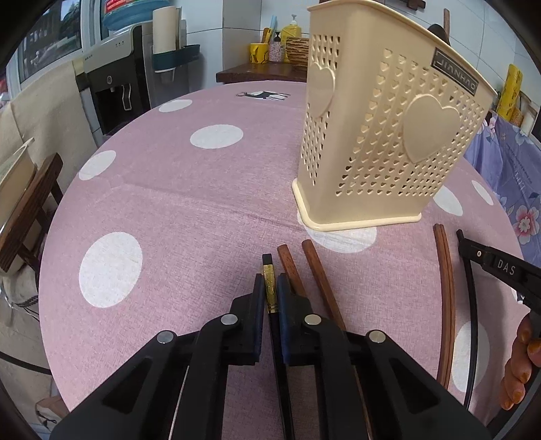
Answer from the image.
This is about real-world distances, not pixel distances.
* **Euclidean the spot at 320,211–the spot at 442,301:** 133mm
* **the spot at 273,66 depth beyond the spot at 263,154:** 436mm
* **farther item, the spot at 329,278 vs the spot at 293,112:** The spot at 293,112
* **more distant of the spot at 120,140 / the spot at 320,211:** The spot at 120,140
